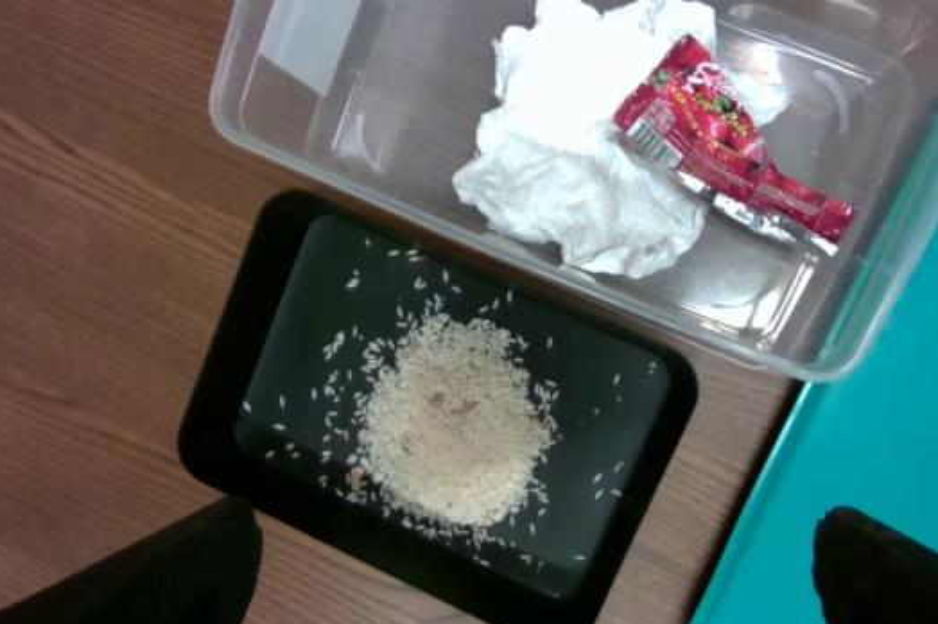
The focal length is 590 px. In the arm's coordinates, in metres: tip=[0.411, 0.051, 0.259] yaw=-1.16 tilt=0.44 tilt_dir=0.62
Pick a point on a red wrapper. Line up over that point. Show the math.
Red wrapper: at (684, 117)
Where the gripper would land: (580, 370)
Offset right in the picture: about 0.055 m
Offset up in the picture: about 0.142 m
Picture right, in the arm's axes = (cos(yaw), sin(yaw)) = (cos(-1.16), sin(-1.16)) = (0.399, -0.917)
Picture up, in the arm's axes = (-sin(yaw), cos(yaw)) = (0.917, 0.399)
Move = offset right * picture right + offset up * picture up = 0.055 * (0.399, -0.917) + 0.142 * (0.917, 0.399) = (0.152, 0.006) m
New position = tip + move = (0.411, 0.051) + (0.152, 0.006) = (0.563, 0.057) m
Distance to move = sqrt(0.152^2 + 0.006^2) = 0.152 m
Lined up before moving (within 0.02 m)? 0.152 >= 0.02, so no
